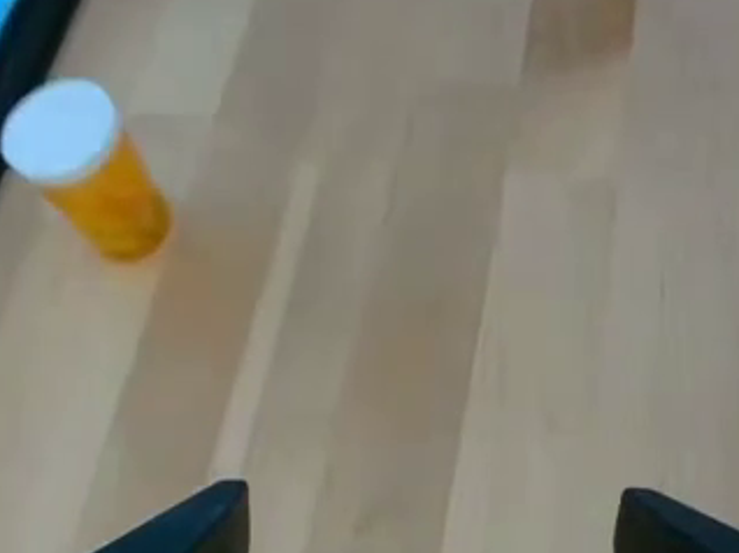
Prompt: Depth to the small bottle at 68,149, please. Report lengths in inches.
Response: 11.0 inches.

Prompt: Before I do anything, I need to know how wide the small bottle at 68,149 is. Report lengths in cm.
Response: 3.7 centimeters.

